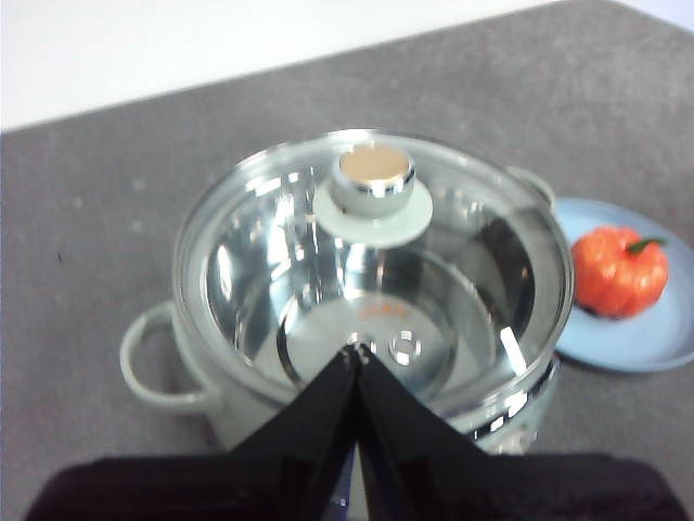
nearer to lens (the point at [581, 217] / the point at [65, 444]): the point at [65, 444]
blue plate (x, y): [651, 343]
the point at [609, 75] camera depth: 0.758 m
